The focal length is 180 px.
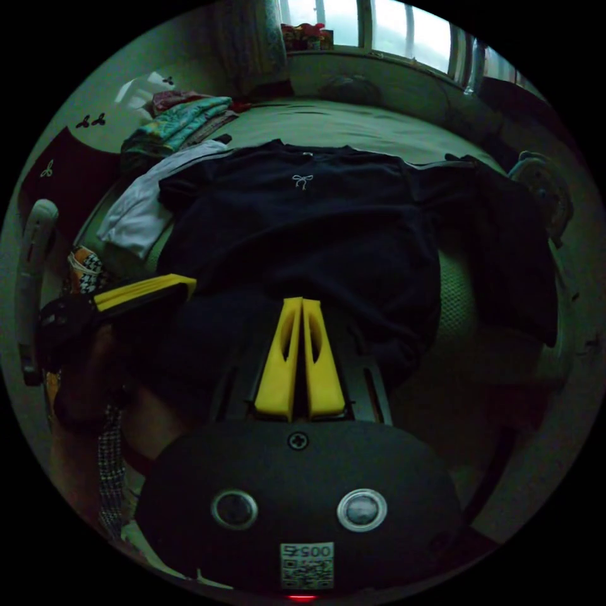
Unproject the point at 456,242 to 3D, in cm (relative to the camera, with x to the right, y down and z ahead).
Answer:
(26.0, -11.3, 22.6)

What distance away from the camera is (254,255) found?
23.2 centimetres

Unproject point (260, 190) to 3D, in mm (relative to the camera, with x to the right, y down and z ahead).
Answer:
(-84, -219, 282)

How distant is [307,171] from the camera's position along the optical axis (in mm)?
288

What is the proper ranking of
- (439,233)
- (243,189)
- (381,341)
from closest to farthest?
(381,341) → (439,233) → (243,189)

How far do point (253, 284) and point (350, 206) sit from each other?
19.6 cm

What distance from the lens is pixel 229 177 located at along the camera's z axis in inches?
12.00

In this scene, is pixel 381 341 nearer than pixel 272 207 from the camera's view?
Yes

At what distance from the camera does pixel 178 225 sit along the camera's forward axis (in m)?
0.28

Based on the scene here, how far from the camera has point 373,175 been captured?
0.886 feet

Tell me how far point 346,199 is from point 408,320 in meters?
0.22

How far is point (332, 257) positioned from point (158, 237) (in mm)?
375

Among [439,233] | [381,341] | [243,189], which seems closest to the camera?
[381,341]

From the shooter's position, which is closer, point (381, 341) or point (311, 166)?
point (381, 341)

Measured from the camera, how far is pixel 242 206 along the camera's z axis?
0.27 meters

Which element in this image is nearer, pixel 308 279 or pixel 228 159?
pixel 308 279

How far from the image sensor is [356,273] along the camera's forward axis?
21.2 cm

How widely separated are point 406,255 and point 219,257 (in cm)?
26.2

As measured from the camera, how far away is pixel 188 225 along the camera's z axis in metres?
0.27

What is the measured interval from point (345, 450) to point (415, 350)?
19.3 centimetres

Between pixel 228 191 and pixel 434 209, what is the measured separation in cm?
38.5

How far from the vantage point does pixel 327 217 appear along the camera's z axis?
23.3 cm

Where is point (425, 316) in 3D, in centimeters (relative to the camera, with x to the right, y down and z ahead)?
(15.1, 1.0, 19.2)
